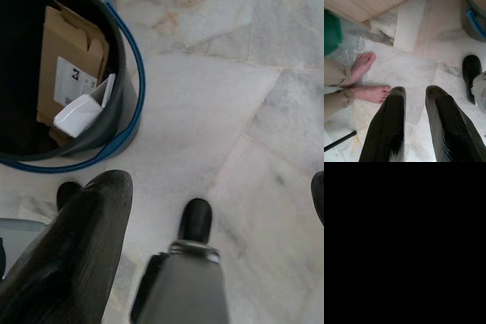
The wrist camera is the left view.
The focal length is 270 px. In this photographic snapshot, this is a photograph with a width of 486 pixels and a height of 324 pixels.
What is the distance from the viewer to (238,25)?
2.087ft

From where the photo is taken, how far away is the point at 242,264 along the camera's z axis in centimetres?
60.4

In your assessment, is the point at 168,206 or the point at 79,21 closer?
the point at 79,21

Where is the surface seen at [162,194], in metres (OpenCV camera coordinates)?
(0.001, 0.074, 0.630)

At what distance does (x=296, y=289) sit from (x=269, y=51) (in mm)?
555

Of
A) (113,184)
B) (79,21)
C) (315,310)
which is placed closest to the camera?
(113,184)

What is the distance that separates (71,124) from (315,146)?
0.54 m

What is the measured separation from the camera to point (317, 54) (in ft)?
2.02

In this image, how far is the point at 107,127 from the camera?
43.9cm

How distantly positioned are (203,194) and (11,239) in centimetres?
38.8

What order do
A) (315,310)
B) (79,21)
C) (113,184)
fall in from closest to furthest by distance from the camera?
(113,184) < (79,21) < (315,310)

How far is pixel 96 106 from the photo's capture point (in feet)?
1.28

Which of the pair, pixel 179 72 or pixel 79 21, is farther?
pixel 179 72

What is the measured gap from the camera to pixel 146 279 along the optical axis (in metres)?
0.24

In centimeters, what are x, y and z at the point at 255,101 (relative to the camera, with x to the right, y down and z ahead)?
(22.1, -14.5, 62.5)

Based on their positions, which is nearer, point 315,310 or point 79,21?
point 79,21

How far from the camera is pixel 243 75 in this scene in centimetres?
63.1

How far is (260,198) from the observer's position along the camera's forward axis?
0.61 meters

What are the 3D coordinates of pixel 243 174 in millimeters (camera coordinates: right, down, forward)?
(188, 30, 616)

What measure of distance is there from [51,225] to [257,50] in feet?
2.23

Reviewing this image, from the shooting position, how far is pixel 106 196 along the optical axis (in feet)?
0.26

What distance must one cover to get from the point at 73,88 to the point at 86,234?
1.629 feet

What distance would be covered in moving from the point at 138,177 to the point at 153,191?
0.05 metres
